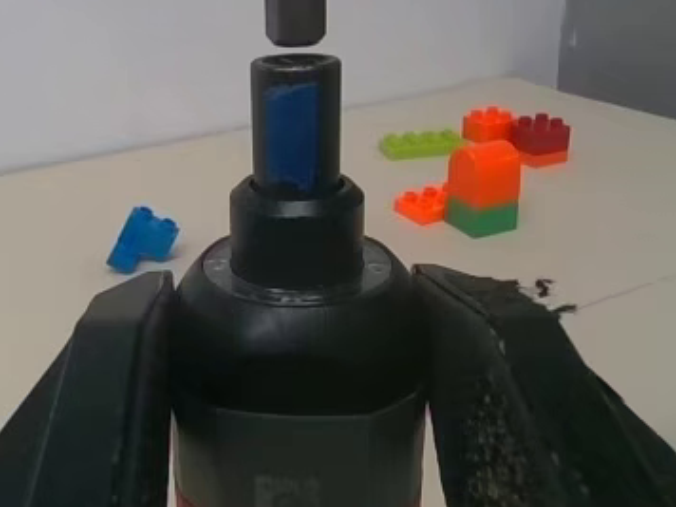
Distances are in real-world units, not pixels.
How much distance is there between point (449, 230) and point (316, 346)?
1.319ft

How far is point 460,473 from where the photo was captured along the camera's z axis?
8.5 centimetres

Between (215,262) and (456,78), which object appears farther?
(456,78)

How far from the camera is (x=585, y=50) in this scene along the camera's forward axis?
0.850 metres

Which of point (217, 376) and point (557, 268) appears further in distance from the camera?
point (557, 268)

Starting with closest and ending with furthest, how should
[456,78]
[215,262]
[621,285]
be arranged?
[215,262], [621,285], [456,78]

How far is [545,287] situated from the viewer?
0.413 m

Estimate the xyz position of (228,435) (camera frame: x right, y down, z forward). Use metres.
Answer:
(-0.013, 0.021, 0.086)

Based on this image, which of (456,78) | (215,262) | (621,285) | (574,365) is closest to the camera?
(574,365)

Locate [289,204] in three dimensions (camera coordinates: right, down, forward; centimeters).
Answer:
(-0.6, -0.6, 8.6)

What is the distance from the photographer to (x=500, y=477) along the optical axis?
0.073 meters

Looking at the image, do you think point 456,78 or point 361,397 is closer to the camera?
point 361,397

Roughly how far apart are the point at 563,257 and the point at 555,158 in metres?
0.161

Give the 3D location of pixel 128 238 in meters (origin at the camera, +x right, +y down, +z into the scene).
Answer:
(-0.125, -0.009, 0.438)

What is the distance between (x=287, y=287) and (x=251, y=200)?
0.036ft

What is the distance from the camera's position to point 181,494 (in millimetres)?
98

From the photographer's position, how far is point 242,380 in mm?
84

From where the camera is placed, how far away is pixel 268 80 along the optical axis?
83 mm

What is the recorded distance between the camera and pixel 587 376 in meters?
0.072

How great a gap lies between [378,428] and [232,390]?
1.7cm

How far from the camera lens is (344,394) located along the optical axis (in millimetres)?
85
